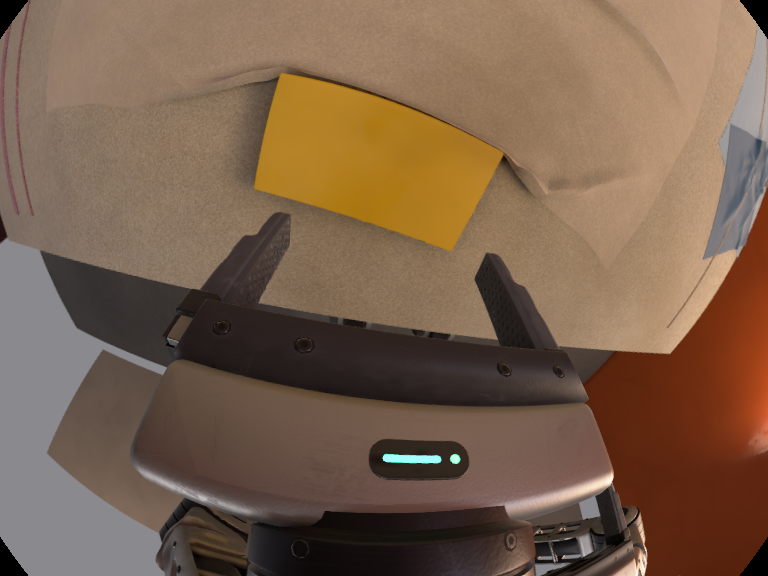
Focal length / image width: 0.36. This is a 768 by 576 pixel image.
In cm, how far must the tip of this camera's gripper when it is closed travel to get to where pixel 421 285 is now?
20.1

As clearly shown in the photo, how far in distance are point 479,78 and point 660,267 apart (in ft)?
1.50

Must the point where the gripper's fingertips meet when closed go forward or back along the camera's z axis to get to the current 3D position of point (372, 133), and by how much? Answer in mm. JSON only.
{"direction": "forward", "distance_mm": 67}

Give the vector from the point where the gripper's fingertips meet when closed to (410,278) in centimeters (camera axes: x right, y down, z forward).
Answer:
(3.0, 1.1, 18.8)

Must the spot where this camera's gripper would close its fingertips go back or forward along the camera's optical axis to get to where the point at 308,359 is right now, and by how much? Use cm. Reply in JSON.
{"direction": "back", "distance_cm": 9.4}

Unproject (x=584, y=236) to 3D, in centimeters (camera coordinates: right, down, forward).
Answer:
(26.6, -6.8, 29.4)

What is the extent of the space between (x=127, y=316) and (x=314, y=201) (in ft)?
7.09

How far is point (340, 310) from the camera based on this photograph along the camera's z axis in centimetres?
37.2

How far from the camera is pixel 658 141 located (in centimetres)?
19.7

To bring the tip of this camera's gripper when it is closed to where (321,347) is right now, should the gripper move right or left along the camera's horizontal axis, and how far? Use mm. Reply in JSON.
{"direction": "left", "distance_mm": 17}

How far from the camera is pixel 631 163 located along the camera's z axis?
225mm

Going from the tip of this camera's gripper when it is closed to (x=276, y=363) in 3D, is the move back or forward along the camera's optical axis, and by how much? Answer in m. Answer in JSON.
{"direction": "back", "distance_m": 0.097}

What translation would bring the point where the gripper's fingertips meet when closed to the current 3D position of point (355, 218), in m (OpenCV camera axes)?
(-0.031, -0.047, 0.118)

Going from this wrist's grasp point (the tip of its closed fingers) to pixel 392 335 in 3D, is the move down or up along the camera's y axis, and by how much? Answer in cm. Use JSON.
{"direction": "down", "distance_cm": 3.5}

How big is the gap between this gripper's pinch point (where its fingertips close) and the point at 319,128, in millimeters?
148

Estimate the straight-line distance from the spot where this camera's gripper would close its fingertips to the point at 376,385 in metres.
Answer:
0.10

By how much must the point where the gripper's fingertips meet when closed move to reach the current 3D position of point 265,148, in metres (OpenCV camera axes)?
(-0.115, -0.109, 0.071)

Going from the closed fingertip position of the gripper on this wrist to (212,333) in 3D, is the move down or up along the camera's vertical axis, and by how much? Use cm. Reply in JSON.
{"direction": "down", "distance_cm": 3.3}

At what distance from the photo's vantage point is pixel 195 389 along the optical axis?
0.140 ft

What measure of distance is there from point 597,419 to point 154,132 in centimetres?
271.2
